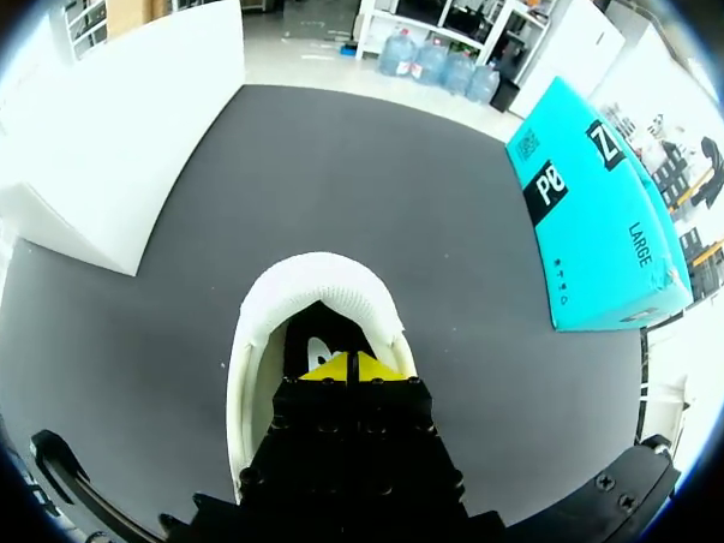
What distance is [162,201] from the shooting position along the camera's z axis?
0.177 m

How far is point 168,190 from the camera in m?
0.184

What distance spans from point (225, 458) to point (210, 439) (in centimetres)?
1.7

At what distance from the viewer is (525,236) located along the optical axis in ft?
0.829

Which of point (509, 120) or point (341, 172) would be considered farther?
point (509, 120)

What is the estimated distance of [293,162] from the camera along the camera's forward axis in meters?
0.225

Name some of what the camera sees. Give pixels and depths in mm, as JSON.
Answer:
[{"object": "white sneaker", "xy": [316, 281], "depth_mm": 91}]

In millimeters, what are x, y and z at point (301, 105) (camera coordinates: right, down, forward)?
(-75, -209, 265)

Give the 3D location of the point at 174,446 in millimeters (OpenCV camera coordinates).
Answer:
(-137, 133, 116)

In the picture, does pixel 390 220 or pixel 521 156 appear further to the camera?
pixel 521 156

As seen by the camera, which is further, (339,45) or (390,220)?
(339,45)

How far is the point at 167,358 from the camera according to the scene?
141 millimetres

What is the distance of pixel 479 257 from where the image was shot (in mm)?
226

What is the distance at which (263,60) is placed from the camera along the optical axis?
1.653 meters

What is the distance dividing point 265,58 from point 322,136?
2535 mm

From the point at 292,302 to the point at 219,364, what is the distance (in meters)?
0.108

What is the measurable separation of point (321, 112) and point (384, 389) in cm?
30.5

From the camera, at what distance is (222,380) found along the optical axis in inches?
5.77
